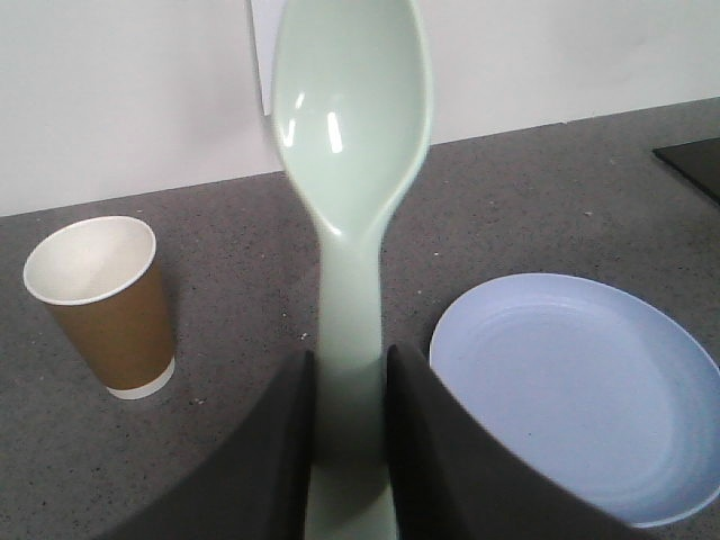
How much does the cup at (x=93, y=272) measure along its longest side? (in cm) 13.9
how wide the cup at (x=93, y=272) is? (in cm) 7.7
